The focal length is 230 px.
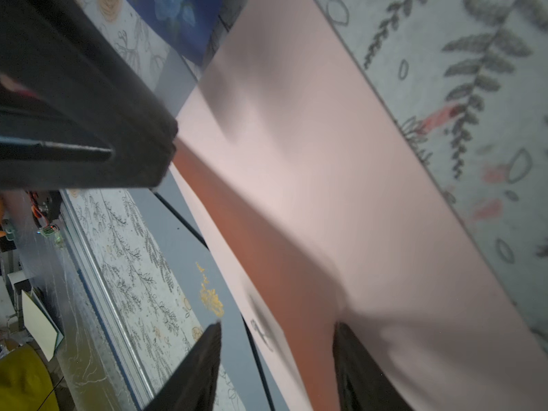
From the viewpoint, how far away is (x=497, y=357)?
0.072m

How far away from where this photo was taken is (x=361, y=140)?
0.268 ft

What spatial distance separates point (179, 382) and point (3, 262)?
909 mm

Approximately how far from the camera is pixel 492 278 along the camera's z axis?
0.225 feet

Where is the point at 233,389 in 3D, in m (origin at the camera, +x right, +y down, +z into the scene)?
(-0.028, 0.121, 0.162)

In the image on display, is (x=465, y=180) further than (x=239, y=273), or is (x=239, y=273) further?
(x=239, y=273)

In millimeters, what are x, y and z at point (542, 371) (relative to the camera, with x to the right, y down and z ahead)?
(79, 45, 67)

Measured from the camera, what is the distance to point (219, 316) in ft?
0.487

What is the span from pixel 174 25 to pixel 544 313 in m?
0.171

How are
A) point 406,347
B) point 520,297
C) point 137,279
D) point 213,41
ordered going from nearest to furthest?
point 520,297
point 406,347
point 213,41
point 137,279

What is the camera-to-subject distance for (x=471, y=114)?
6.4 cm

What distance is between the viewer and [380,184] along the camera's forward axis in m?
0.081

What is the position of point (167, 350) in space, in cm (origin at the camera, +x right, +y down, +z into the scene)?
(-9.7, 12.3, 21.2)

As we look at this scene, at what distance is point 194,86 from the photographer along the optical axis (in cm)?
12.3

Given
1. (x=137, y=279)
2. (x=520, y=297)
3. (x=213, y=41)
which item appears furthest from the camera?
(x=137, y=279)

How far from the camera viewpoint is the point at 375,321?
9.1 centimetres

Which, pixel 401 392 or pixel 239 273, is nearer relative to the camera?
pixel 401 392

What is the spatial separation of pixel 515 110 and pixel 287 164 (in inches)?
2.77

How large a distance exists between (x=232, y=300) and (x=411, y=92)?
126mm

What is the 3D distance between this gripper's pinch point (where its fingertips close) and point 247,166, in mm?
71

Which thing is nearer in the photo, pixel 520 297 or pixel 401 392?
pixel 520 297

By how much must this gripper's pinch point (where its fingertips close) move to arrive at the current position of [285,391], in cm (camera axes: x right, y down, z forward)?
(0.4, 4.4, 3.1)

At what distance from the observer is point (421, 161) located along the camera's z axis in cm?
7.3

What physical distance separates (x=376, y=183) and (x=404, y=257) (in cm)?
2.6

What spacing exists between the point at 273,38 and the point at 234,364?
17.2cm

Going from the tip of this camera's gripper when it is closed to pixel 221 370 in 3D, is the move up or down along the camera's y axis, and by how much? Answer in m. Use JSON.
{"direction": "down", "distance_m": 0.059}

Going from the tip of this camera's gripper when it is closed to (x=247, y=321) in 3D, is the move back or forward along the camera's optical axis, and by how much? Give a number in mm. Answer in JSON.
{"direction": "forward", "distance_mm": 36}
